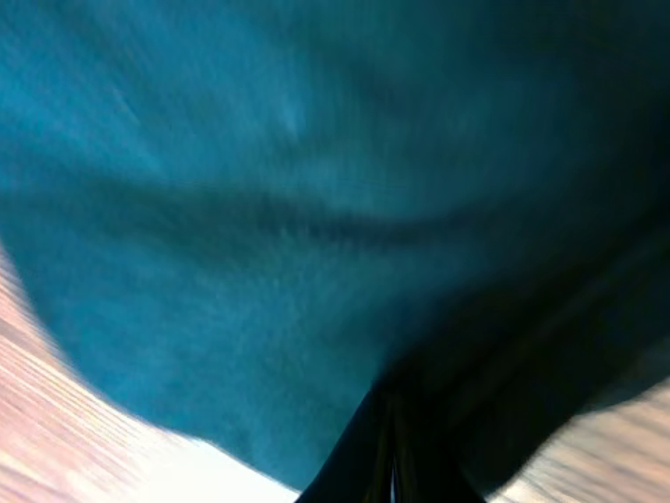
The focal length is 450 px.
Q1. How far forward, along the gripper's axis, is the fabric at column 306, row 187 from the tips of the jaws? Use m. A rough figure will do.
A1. ~0.06 meters

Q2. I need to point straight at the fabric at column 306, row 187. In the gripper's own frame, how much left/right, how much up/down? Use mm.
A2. 25 millimeters to the left and 32 millimeters up

